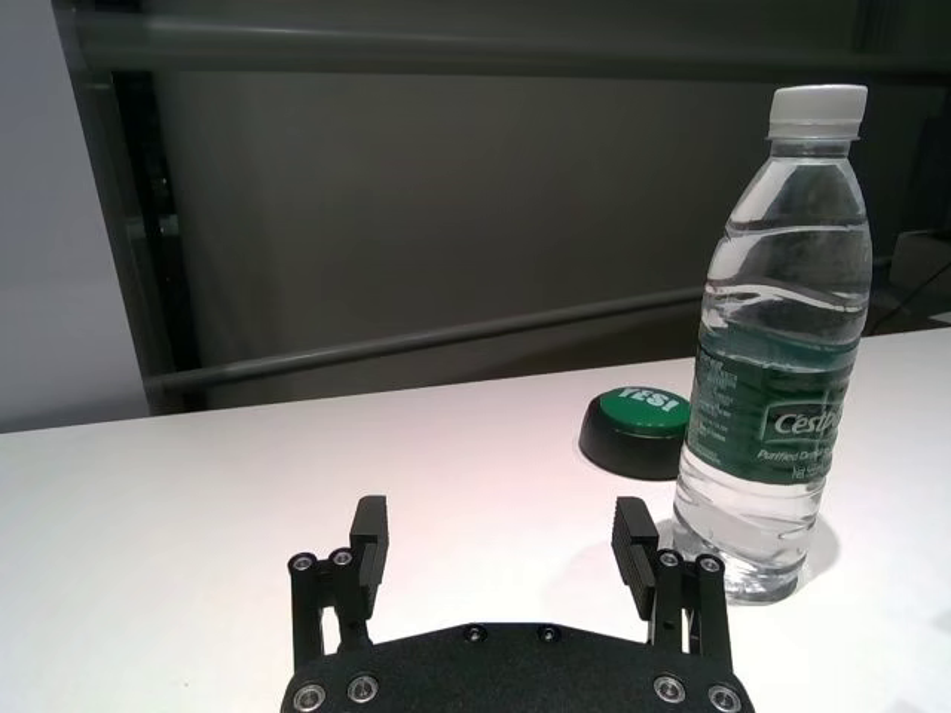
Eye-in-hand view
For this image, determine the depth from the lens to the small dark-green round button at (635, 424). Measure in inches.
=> The small dark-green round button at (635, 424) sits about 15.1 in away.
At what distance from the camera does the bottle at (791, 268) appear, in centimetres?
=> Around 22.4 cm.
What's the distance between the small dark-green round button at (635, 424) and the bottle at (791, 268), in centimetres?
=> About 17.8 cm.
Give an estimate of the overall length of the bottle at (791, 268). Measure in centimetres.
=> close to 22.3 cm
